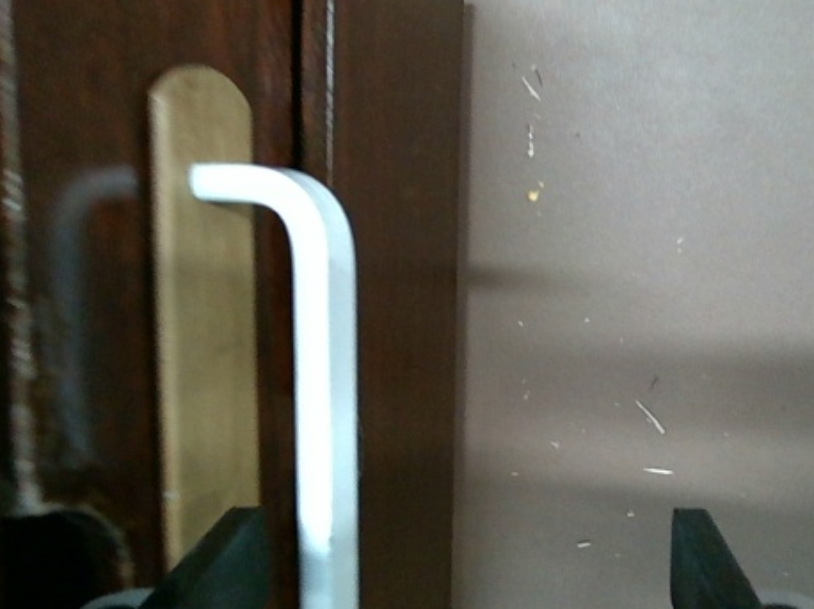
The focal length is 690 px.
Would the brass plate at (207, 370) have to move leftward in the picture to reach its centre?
No

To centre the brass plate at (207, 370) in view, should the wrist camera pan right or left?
Left

